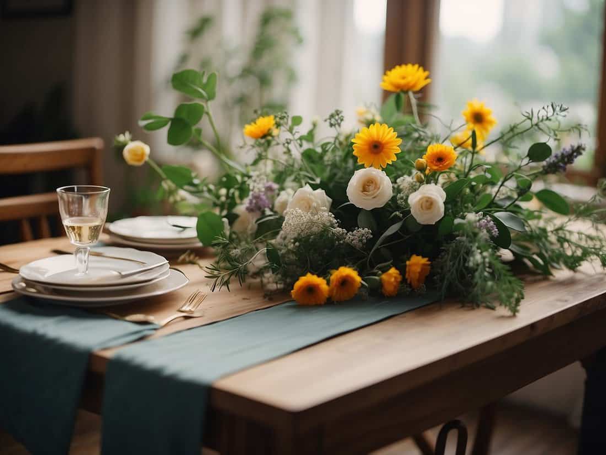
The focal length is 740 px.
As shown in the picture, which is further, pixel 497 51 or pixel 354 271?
pixel 497 51

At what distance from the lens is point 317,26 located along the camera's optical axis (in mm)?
3193

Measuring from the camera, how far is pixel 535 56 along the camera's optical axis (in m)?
3.10

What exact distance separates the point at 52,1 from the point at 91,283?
342 centimetres

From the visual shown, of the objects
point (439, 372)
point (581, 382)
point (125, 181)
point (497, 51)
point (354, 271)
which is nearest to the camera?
point (439, 372)

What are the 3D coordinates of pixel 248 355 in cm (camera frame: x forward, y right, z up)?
(99, -7, -17)

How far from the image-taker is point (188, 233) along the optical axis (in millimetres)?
1644

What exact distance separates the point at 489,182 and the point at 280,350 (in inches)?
24.1

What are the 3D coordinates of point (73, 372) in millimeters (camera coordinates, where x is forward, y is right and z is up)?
(1008, -310, -196)

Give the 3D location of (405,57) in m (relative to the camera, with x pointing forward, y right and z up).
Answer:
(3.20, 0.44, 0.73)

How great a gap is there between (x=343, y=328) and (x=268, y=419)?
0.29 metres

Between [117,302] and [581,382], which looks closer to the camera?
[117,302]

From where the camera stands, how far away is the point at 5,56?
14.7 feet

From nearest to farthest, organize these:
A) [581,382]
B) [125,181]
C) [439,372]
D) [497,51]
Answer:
[439,372]
[581,382]
[497,51]
[125,181]

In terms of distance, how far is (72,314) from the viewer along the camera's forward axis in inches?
45.3

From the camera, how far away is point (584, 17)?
2862mm

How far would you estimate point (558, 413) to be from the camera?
252 cm

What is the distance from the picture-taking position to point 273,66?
3.22 metres

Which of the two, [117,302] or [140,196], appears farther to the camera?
[140,196]

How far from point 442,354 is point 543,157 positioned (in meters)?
0.52

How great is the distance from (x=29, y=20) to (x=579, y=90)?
309cm

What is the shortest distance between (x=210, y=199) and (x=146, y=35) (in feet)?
7.18

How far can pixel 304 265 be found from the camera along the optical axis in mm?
1308
